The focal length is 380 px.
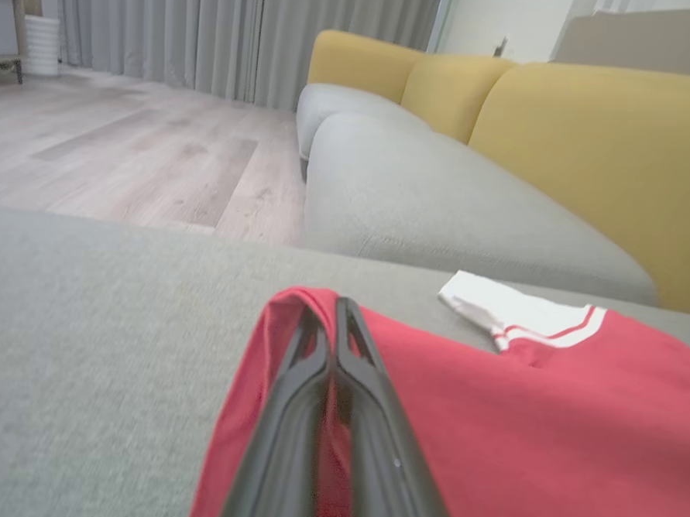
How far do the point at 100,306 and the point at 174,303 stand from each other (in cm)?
4.1

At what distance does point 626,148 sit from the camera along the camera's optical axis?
81.5 cm

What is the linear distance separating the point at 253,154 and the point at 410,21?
2.16 metres

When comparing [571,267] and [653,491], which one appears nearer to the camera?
[653,491]

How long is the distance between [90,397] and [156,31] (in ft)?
12.21

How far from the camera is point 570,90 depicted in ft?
3.39

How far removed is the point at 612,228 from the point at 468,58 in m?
1.31

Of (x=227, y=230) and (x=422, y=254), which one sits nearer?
(x=422, y=254)

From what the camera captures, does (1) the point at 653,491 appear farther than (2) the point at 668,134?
No

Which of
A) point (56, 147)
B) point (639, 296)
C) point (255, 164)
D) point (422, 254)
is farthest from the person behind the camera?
point (255, 164)

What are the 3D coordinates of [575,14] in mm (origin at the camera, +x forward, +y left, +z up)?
(1554, -919, 978)

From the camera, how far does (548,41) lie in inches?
65.77

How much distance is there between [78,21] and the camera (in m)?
2.93

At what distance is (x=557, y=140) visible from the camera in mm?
1040

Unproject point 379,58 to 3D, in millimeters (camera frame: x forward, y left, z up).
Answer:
(2510, -223, 1292)

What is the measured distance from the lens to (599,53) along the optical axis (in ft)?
4.51

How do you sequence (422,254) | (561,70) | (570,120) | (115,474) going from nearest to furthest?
(115,474) < (422,254) < (570,120) < (561,70)

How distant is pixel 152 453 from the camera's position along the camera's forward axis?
0.472ft

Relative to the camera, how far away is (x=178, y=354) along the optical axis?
0.19 meters

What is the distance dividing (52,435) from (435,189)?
0.64m

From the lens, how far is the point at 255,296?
25.7cm

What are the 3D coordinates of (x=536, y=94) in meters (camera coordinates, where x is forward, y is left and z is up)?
(1.183, -0.579, 0.499)

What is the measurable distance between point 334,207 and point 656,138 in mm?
647
